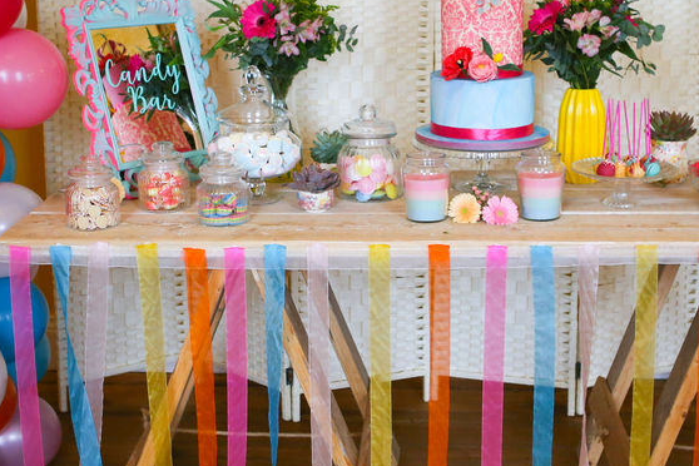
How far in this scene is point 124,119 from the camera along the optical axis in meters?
3.01

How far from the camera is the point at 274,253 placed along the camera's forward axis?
8.25 ft

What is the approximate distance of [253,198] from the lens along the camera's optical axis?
293 centimetres

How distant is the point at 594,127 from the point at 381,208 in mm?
634

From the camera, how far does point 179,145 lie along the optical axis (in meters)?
3.12

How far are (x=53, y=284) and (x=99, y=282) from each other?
1.53 metres

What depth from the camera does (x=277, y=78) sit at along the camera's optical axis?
3.01 m

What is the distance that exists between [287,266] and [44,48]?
0.92 m

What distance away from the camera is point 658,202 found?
2.81 meters

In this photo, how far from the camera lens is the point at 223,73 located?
3516mm

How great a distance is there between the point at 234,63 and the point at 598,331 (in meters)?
1.52

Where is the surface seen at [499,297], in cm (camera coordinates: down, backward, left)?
(16, -258, -36)

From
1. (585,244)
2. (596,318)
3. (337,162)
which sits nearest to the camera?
(585,244)

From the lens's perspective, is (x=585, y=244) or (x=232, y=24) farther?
(x=232, y=24)

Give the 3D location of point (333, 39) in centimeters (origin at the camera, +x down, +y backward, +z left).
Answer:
(-55, -301, 4)

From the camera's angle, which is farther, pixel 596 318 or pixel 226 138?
pixel 596 318

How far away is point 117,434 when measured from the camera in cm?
349

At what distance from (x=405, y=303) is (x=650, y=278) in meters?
1.18

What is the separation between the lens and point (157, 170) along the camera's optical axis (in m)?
2.75

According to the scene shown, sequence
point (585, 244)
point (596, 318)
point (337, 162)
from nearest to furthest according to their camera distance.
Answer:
point (585, 244) < point (337, 162) < point (596, 318)

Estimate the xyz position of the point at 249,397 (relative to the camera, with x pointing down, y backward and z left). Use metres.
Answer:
(0.57, -3.78, 0.34)

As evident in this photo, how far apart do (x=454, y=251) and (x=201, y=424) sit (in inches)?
31.6

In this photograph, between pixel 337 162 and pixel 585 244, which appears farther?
pixel 337 162
